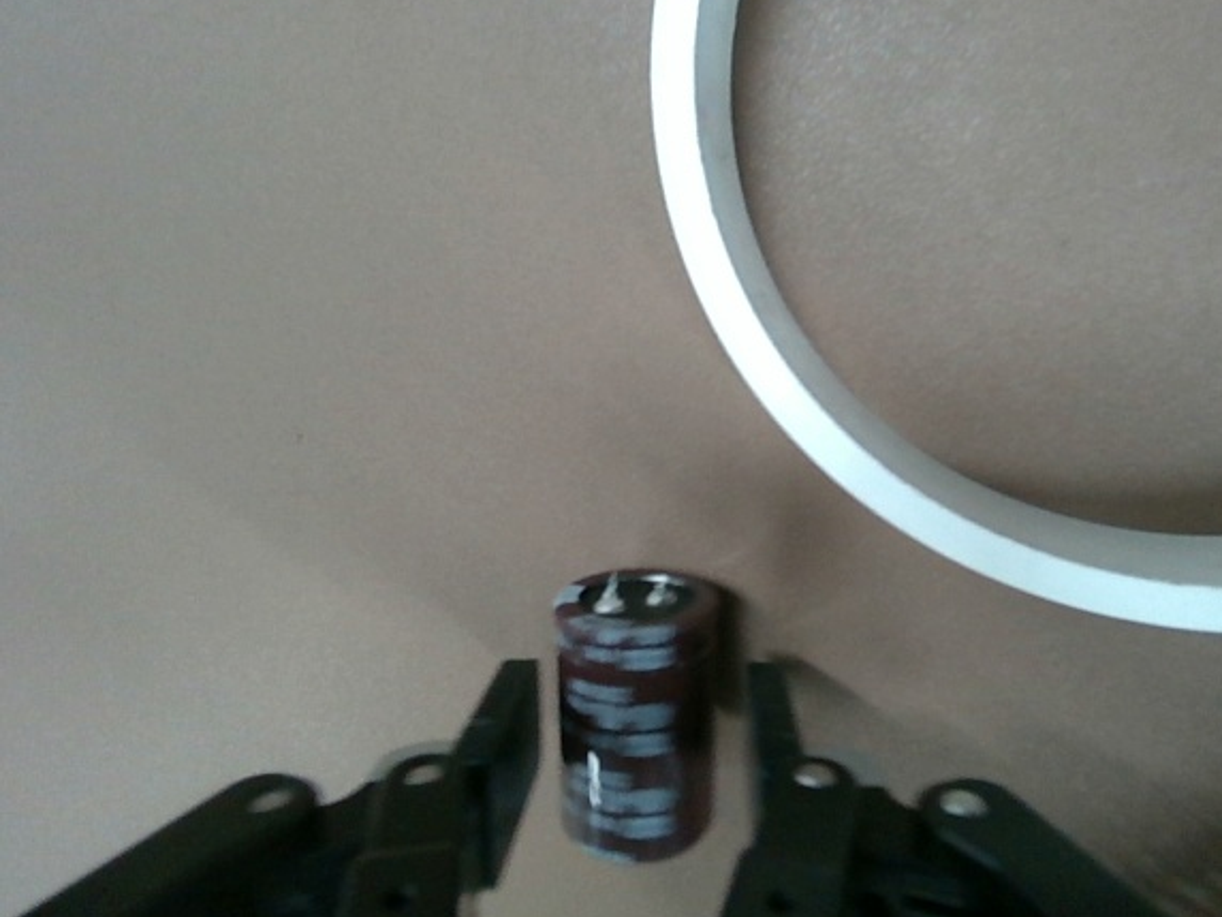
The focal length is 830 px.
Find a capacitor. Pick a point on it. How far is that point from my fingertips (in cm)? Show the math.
Where the fingertips would meet: pixel (638, 737), depth ≈ 16.4 cm
Capacitor: pixel (633, 708), depth ≈ 14.2 cm
Ahead = object depth - fingertip depth = 14.2 - 16.4 = -2.2 cm
Right of the fingertips ≈ 0.1 cm
Down from the fingertips ≈ -1.3 cm
Straight-line distance = √(ahead² + right² + down²) = √((-2.2)² + 0.1² + (-1.3)²) = 2.6 cm
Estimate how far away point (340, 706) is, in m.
0.20
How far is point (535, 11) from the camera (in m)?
0.15
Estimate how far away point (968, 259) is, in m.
0.14
